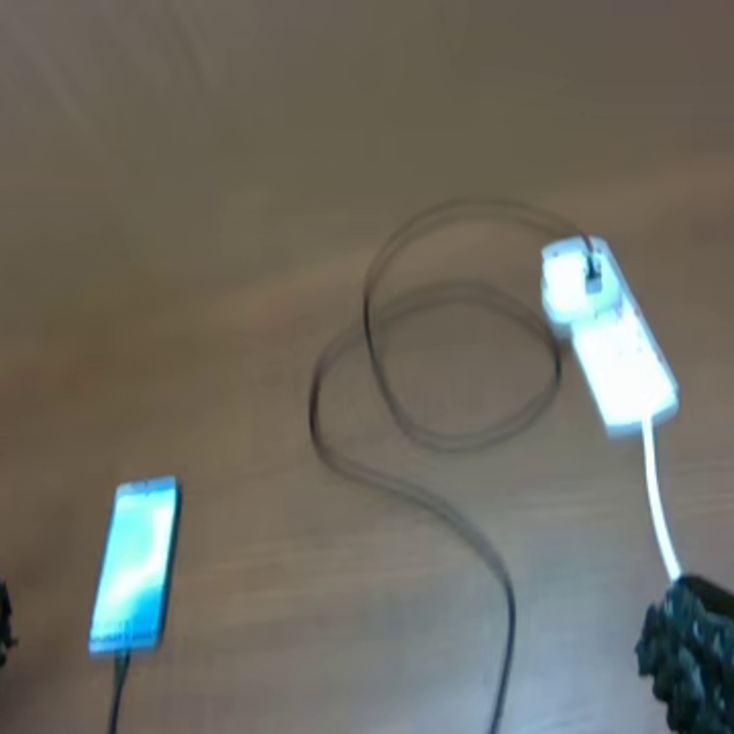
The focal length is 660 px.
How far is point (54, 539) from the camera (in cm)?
70.8
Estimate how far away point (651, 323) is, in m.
0.642
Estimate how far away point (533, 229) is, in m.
0.764
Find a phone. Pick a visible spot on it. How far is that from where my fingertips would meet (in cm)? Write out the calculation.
Where the fingertips would meet: pixel (341, 606), depth ~ 9.5 cm
Phone: pixel (129, 618), depth ~ 61.5 cm
Forward = object depth - fingertip depth = 61.5 - 9.5 = 52.0 cm
Right of the fingertips ~ -19.9 cm
Down from the fingertips ~ 20.3 cm
Distance = sqrt(forward**2 + right**2 + down**2) = sqrt(52.0**2 + (-19.9)**2 + 20.3**2) = 59.3 cm
